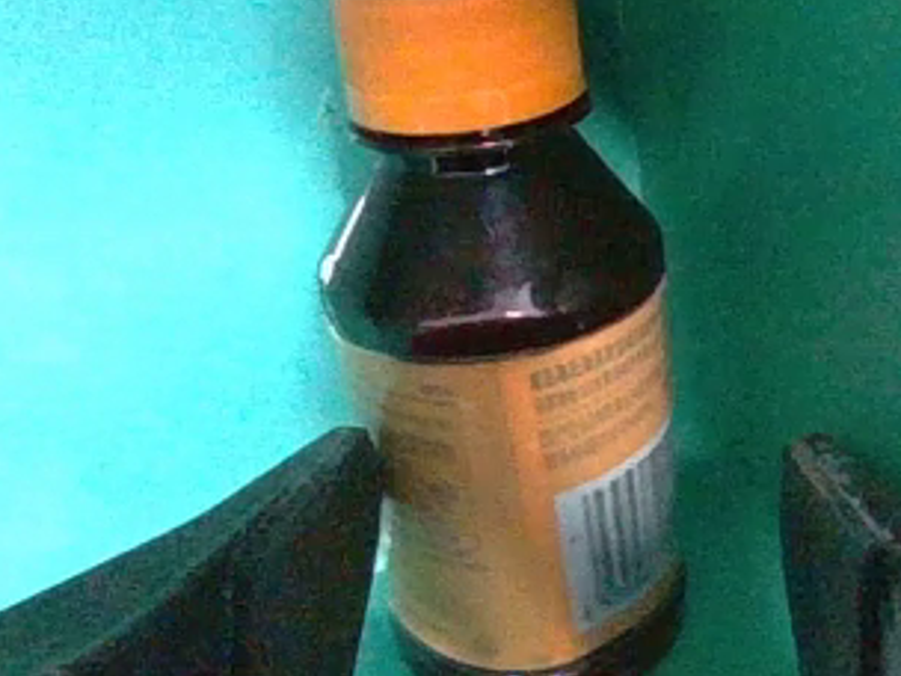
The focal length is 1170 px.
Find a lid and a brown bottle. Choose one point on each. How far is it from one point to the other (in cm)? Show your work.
Lid: at (454, 34), depth ≈ 11.8 cm
Brown bottle: at (493, 271), depth ≈ 12.6 cm
Gap in the image plane ≈ 2.4 cm
Depth gap = 12.6 - 11.8 = 0.8 cm
Straight-line distance = √(gap in the image plane² + depth gap²) = √(2.4² + 0.8²) = 2.5 cm
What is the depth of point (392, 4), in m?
0.118
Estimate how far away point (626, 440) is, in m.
0.139
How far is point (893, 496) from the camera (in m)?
0.113
